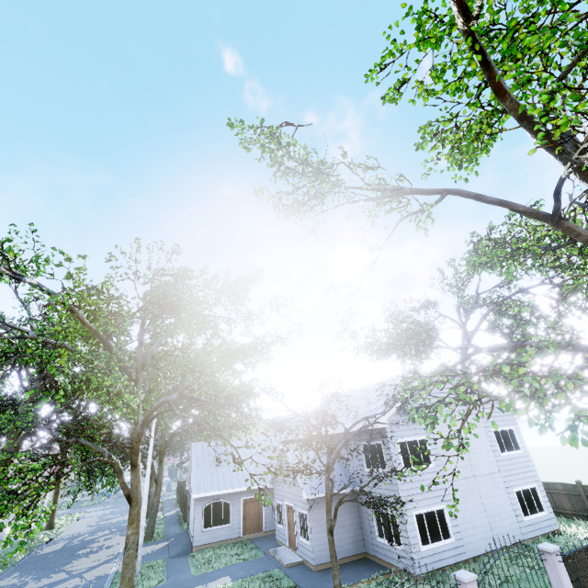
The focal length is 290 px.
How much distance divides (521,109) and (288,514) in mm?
21443

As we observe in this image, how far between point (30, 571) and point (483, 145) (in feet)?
113

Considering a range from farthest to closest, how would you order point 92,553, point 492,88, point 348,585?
point 92,553 → point 348,585 → point 492,88

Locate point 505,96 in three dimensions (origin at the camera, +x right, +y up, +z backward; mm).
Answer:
(4651, 4348, -6457)

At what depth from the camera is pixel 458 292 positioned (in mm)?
34406

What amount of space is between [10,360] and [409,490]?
17.4 metres

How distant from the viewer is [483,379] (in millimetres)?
5754

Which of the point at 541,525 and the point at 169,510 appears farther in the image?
the point at 169,510

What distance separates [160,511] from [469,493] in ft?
119

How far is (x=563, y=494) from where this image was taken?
60.0 feet

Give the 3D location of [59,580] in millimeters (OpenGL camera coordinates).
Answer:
(-13835, -16868, -17328)

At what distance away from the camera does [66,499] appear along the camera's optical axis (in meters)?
52.2

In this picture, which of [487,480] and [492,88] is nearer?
[492,88]

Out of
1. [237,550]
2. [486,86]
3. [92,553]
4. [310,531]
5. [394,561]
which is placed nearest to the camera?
[486,86]

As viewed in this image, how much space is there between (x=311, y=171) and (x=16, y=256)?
27.2 ft

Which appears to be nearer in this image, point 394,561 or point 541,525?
point 394,561

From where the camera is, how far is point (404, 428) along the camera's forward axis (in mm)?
15312

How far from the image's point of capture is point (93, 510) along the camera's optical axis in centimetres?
4206

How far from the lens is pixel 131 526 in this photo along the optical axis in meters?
11.3

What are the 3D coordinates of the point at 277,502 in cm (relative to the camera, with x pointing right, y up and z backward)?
(-114, -1394, -1969)

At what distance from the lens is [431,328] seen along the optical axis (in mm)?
36406

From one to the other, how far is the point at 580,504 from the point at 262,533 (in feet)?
66.0

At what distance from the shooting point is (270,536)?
20.7m
